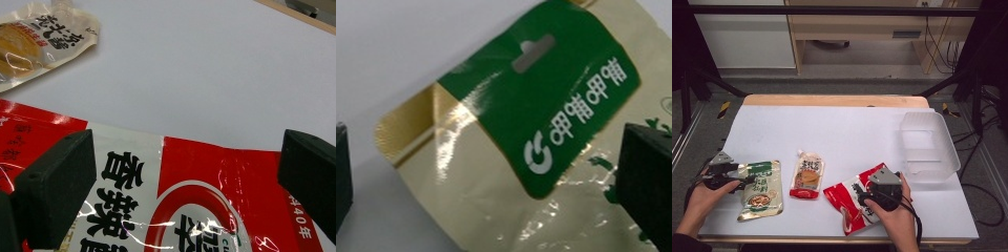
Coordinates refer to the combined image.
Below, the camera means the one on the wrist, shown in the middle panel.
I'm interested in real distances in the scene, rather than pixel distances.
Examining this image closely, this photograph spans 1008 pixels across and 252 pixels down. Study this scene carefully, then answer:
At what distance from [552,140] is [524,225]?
0.101ft

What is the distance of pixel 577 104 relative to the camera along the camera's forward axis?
0.422ft

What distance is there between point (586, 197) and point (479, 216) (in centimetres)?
3.8

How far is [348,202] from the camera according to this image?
0.10 m

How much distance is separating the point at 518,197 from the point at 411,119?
42 mm

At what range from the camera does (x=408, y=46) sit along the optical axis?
13.2 cm

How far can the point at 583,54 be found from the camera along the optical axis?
13.6 centimetres

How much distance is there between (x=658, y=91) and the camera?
145 mm

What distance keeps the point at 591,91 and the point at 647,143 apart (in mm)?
48

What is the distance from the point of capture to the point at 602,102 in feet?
0.44

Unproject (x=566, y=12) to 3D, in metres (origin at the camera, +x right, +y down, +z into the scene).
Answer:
(0.025, -0.047, 0.143)

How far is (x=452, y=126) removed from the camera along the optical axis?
0.356 ft

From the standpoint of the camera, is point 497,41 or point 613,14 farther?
point 613,14

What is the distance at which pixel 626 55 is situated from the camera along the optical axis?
0.14m

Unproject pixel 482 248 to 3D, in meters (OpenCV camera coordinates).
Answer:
(-0.007, 0.036, 0.101)

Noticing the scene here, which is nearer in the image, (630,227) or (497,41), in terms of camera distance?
(630,227)

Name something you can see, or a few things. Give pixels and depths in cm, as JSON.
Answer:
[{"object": "pouch", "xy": [554, 116], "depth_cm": 12.3}]
